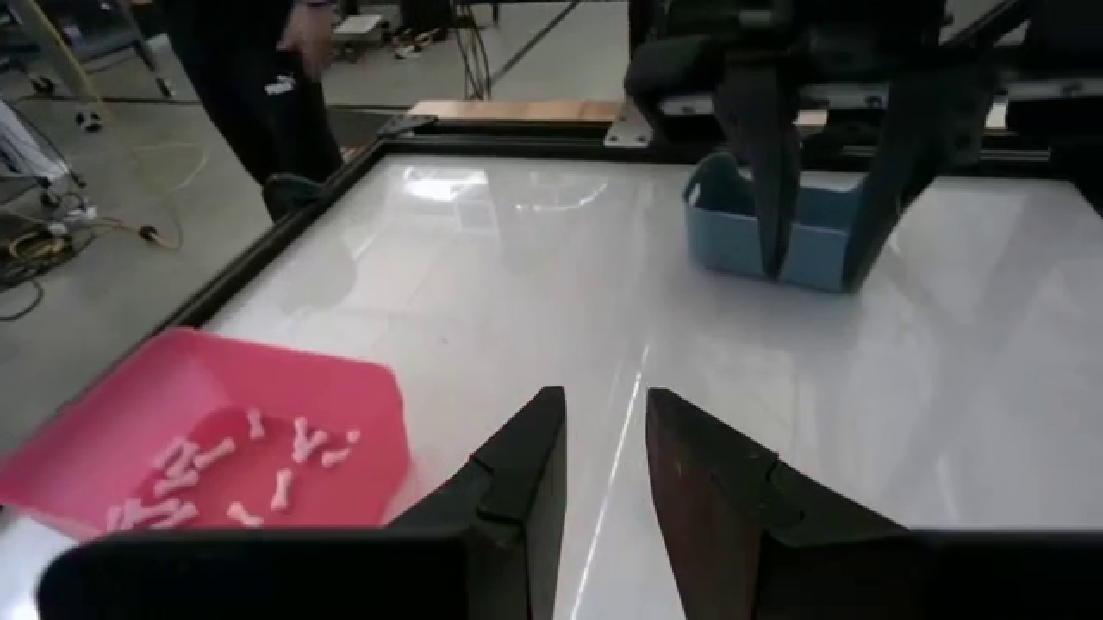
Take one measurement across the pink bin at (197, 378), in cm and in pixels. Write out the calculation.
Actual span ≈ 19.8 cm
Opposite edges: (32, 439), (402, 421)
Apparent span = sqrt((402 - 32)^2 + (439 - 421)^2) = 370 px
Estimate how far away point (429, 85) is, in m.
3.425
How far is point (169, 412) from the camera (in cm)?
36.7
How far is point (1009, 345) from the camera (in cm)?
36.9
